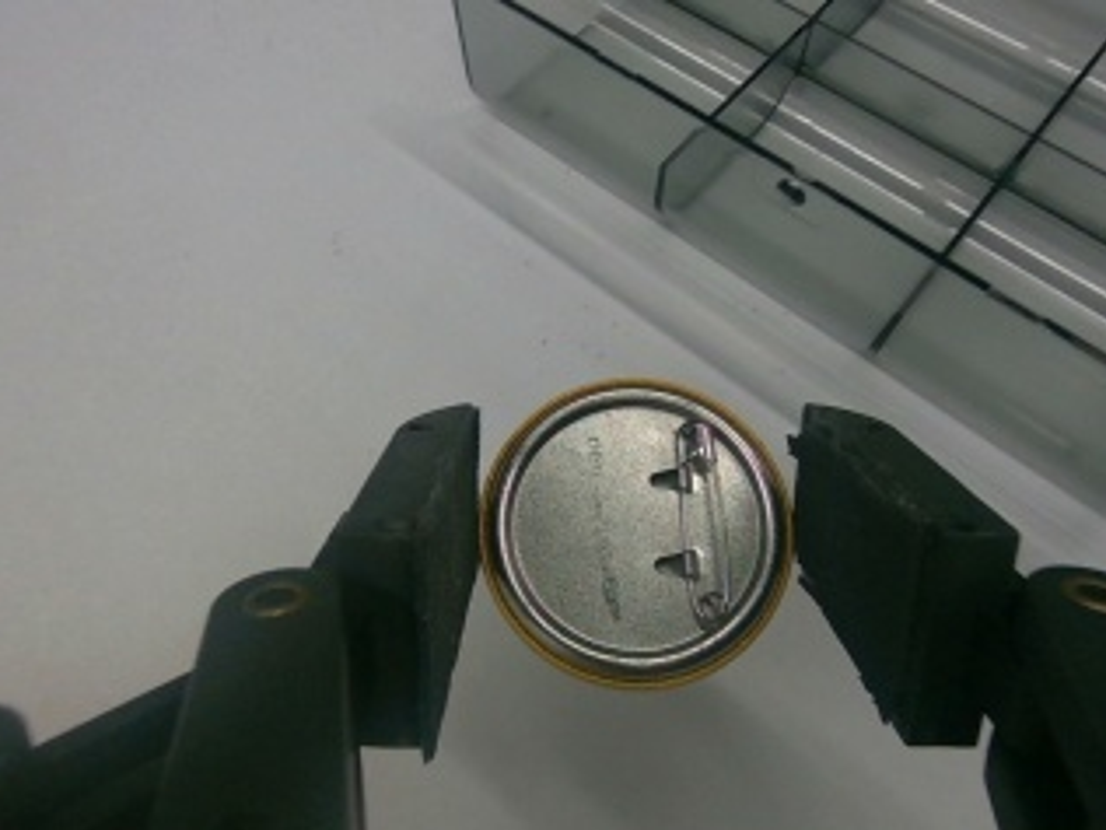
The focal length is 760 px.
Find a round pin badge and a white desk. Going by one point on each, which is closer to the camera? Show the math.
Round pin badge: at (635, 534), depth ≈ 9.5 cm
White desk: at (92, 264), depth ≈ 18.5 cm
Compare the depths: 9.5 < 18.5
Closer to the camera: round pin badge
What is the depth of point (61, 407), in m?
0.17
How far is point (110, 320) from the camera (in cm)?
17.9
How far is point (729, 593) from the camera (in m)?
0.09
